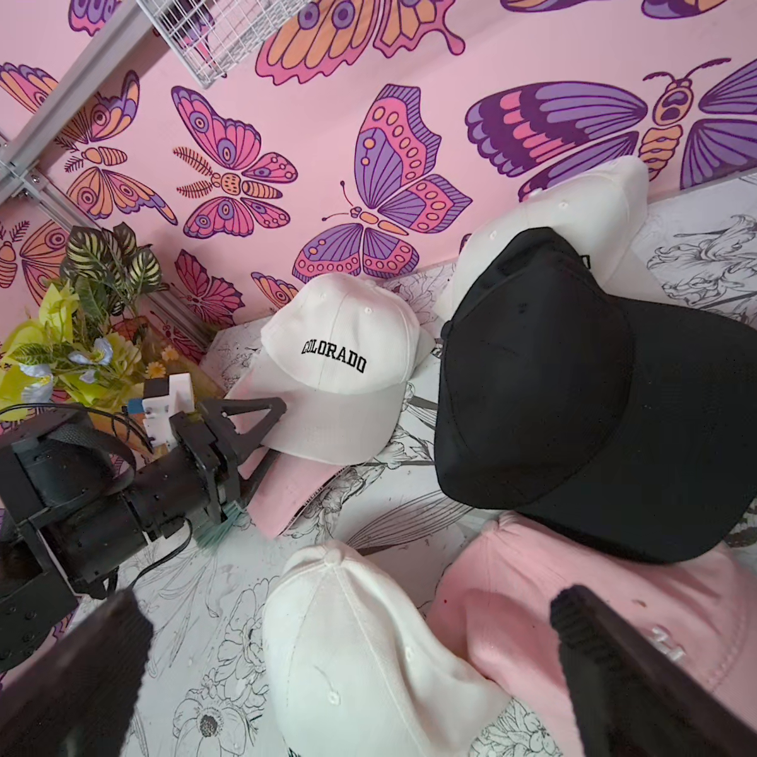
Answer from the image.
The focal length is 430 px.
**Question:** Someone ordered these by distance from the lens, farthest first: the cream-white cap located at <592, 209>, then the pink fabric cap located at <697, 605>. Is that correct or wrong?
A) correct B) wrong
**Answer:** A

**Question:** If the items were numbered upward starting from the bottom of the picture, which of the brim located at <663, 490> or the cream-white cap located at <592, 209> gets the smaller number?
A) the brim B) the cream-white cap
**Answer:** A

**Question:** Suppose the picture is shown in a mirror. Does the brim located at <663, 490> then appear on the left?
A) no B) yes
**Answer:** B

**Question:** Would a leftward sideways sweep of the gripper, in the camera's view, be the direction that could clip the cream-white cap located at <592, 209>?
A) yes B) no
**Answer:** B

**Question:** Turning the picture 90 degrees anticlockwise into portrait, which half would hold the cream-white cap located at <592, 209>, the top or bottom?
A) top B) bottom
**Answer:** A

